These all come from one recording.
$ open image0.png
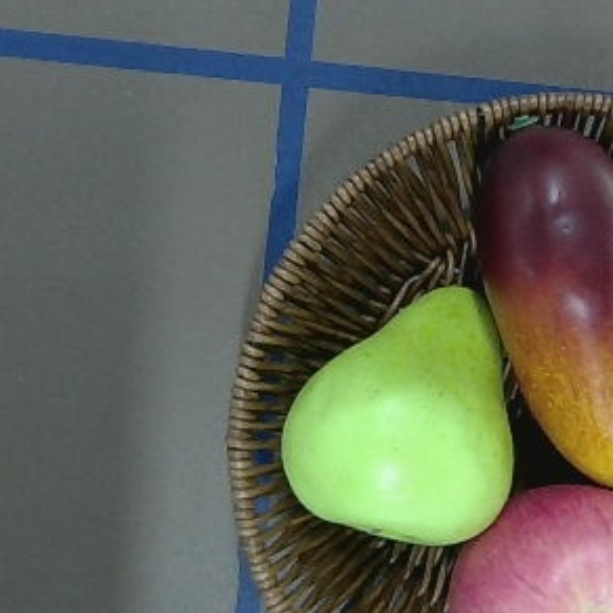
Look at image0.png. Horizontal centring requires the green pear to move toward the left.
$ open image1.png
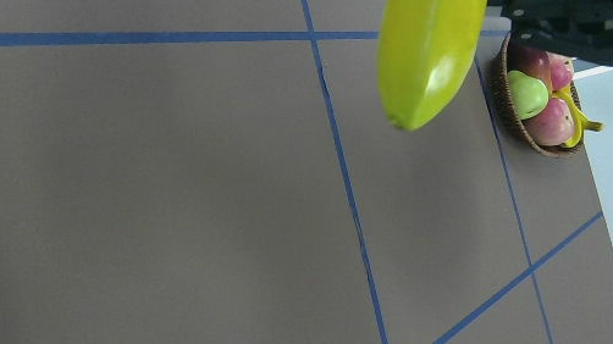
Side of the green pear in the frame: right.
